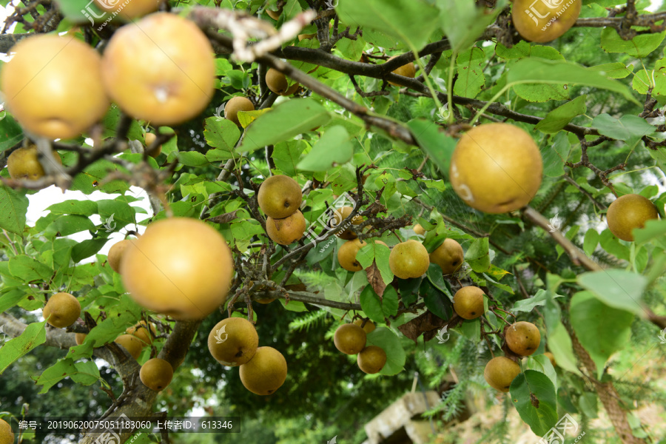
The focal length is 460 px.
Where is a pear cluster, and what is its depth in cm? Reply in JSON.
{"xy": [247, 355], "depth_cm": 38.1}
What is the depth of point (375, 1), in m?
0.200
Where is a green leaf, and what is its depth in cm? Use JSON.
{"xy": [564, 75], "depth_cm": 20.2}
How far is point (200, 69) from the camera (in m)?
0.161
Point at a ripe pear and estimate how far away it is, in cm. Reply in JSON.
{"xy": [159, 69], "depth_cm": 15.4}
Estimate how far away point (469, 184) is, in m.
0.195
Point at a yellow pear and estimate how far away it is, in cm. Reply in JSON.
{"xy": [178, 268], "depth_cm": 16.7}
